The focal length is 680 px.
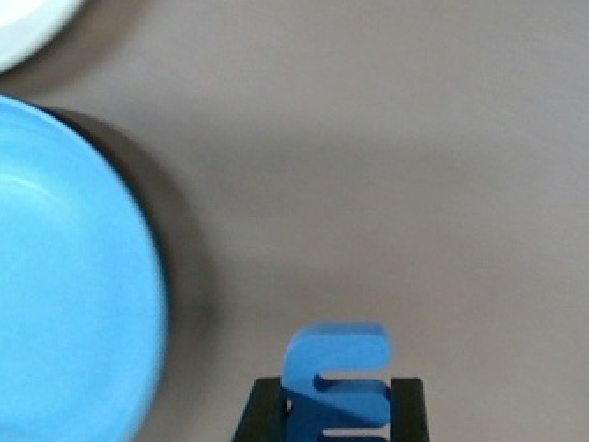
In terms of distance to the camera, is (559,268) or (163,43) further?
(163,43)

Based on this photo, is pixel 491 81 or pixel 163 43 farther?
pixel 163 43

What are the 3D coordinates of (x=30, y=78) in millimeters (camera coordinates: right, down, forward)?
(-125, -69, 340)

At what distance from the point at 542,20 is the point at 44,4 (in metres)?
0.23

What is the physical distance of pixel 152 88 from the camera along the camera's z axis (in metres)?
0.33

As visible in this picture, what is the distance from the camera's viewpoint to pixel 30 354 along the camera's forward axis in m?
0.35

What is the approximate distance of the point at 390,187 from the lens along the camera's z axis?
0.990ft

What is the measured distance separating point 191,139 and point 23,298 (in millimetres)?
114

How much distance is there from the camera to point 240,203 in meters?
0.32

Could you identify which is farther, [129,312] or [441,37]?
[129,312]

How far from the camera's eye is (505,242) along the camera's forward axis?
0.29m

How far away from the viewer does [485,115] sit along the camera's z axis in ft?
0.94

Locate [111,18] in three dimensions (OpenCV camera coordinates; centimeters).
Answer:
(-8.5, -9.6, 32.6)

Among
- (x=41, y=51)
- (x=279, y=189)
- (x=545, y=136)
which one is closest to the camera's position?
(x=545, y=136)

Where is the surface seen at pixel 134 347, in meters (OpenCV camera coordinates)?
(-0.072, 0.057, 0.331)

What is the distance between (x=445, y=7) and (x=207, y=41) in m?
0.11

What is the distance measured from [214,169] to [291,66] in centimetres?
6.0

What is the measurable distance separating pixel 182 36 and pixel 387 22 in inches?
3.75

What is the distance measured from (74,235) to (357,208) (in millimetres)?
136

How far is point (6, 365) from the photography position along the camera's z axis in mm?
357

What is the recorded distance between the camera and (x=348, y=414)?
0.489 feet

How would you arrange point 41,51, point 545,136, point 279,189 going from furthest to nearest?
point 41,51 → point 279,189 → point 545,136

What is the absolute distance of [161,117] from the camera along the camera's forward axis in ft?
1.07
